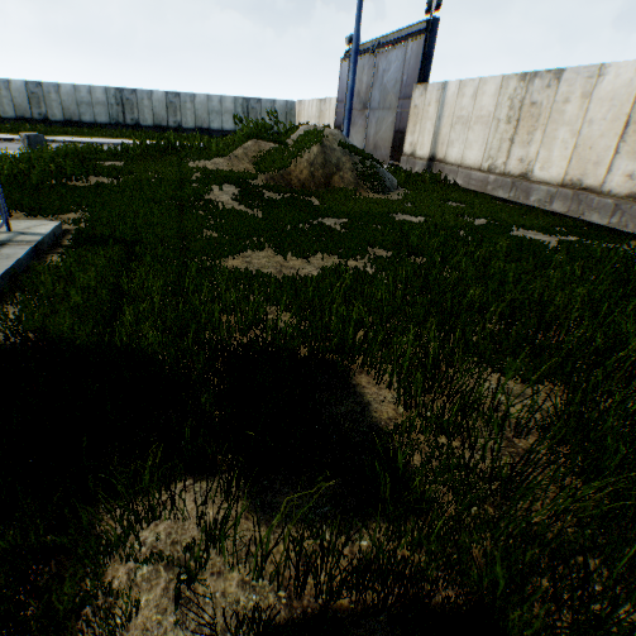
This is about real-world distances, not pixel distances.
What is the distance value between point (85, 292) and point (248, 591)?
404 centimetres

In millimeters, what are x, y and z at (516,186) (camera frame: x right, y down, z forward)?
(6370, -4224, 13591)

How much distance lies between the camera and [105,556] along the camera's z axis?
197cm

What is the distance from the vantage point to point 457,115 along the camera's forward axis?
16352 millimetres

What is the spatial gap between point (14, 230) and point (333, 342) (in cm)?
612

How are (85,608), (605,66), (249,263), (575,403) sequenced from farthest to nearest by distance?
(605,66) > (249,263) > (575,403) > (85,608)

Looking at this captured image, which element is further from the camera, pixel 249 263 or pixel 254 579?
pixel 249 263

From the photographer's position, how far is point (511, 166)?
45.3 feet

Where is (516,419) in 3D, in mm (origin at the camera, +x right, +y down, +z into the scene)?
(1525, 784, 3197)

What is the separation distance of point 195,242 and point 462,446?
5383 mm

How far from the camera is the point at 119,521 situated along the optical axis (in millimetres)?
2209

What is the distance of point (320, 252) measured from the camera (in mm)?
7209

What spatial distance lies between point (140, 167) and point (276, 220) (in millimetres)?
6382

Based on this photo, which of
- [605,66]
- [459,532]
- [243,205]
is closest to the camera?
[459,532]

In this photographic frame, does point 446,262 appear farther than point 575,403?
Yes

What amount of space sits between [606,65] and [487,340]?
10.5 m

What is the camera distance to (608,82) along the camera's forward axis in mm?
10699

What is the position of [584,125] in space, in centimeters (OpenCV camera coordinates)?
(705, -508, 1134)

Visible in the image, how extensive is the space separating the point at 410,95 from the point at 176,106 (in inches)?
995

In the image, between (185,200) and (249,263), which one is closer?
(249,263)

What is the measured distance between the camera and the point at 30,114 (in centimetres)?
3338

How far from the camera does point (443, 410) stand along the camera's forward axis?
3.00 metres

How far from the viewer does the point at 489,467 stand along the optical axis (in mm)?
2830
